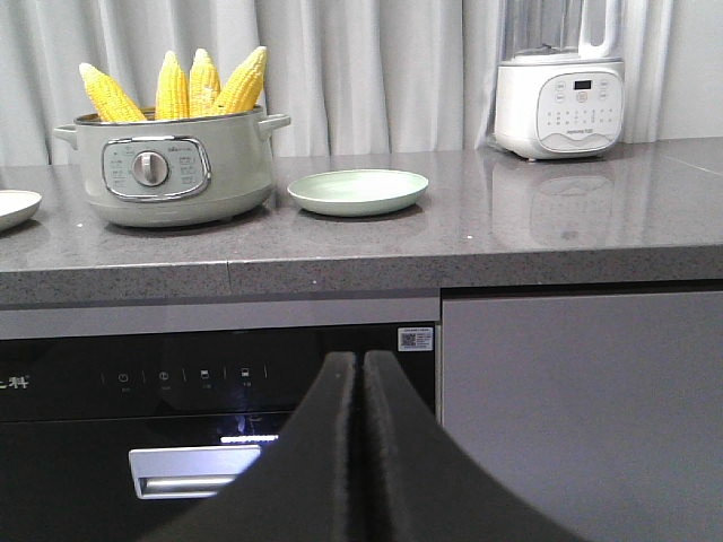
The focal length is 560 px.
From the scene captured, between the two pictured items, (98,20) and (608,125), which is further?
(98,20)

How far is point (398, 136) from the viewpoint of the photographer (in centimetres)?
119.4

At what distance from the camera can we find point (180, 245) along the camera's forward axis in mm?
646

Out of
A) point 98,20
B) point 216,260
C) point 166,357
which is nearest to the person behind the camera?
point 216,260

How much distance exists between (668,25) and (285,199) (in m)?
0.828

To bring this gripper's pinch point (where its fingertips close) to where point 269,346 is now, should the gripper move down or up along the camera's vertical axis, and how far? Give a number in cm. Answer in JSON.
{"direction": "down", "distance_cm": 8.0}

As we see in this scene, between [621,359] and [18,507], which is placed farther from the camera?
[18,507]

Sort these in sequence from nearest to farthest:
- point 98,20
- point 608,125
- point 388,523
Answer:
point 388,523 < point 608,125 < point 98,20

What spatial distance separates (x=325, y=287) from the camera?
60.1 centimetres

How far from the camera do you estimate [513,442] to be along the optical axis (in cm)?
68.2

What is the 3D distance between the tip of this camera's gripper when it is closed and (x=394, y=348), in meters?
0.552

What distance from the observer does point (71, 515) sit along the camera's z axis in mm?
724

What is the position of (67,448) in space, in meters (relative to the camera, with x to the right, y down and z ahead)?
(-0.362, 0.239, 0.687)

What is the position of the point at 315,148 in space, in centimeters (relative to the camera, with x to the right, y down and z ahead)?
(-10.2, -22.3, 118.8)

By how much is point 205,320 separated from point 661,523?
0.630 metres

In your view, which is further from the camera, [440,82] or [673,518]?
[440,82]

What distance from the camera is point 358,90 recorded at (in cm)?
114.8

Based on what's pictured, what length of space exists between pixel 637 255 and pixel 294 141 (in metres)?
0.781

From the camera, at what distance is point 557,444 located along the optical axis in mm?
682

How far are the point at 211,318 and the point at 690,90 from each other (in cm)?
106.3

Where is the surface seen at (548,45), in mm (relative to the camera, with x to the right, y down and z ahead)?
(345, -389, 1055)

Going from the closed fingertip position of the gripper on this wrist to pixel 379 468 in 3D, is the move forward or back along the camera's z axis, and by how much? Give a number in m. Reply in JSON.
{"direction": "back", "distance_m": 0.036}

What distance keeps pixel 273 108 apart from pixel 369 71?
217 millimetres

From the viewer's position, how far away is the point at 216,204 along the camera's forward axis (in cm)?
68.4

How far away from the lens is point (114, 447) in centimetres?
69.8

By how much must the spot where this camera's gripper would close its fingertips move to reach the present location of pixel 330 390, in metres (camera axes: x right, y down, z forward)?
(-0.006, -0.006, -0.021)

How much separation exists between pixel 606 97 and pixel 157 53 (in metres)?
0.853
